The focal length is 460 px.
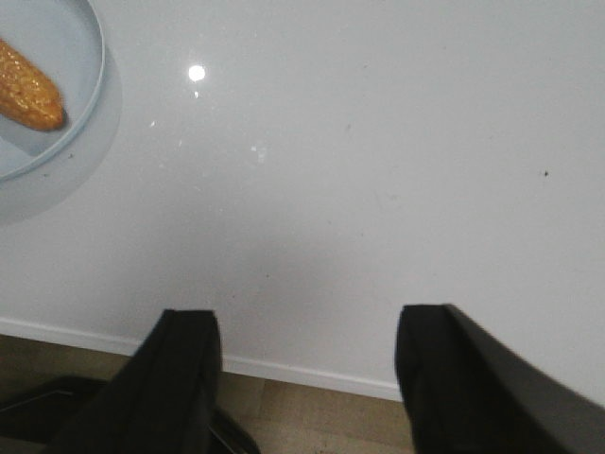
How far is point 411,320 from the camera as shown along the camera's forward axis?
0.11 metres

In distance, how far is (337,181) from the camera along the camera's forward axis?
13.34 inches

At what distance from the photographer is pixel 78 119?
325mm

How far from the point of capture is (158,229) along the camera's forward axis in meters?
0.32

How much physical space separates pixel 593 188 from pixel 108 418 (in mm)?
374

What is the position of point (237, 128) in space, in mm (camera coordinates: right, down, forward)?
(-46, -65, 345)

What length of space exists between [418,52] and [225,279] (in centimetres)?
23.3

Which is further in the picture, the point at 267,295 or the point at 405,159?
the point at 405,159

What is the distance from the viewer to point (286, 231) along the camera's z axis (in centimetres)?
32.6

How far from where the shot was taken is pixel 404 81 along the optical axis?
36.5 centimetres

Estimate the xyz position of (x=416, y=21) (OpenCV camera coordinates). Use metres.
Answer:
(0.095, -0.158, 0.381)

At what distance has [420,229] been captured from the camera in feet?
1.09

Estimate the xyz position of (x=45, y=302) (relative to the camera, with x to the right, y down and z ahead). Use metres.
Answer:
(-0.164, 0.056, 0.304)

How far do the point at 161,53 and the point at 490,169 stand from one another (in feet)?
0.86

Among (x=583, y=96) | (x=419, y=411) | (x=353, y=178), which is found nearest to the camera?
(x=419, y=411)

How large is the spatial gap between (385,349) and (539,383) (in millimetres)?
237

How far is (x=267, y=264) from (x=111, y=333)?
10.9 centimetres

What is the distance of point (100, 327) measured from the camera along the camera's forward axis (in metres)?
0.30

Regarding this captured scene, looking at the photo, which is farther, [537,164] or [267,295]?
[537,164]

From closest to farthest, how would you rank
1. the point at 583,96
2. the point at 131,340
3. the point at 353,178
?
the point at 131,340
the point at 353,178
the point at 583,96

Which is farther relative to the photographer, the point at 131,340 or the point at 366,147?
the point at 366,147

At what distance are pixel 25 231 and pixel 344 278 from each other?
0.714ft

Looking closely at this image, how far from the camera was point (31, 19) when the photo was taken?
14.13 inches
